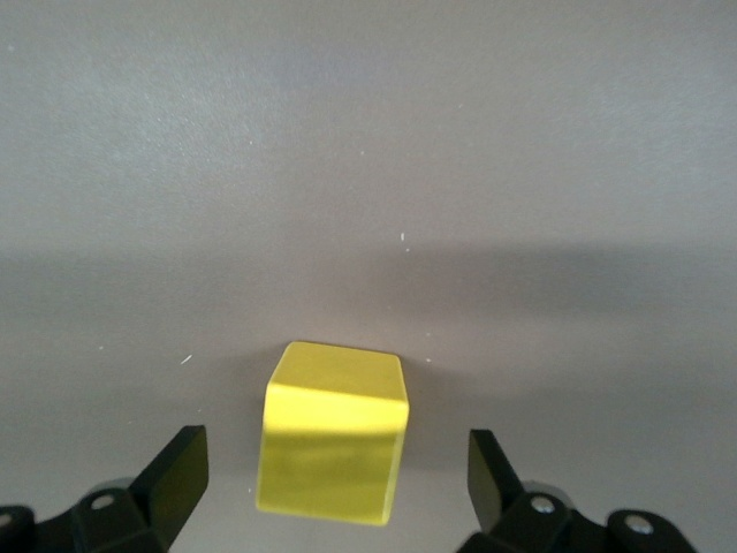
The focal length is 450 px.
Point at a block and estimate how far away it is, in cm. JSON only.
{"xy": [334, 433], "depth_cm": 15.6}
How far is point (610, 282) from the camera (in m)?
0.192
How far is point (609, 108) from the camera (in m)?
0.178
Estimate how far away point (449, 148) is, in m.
0.182
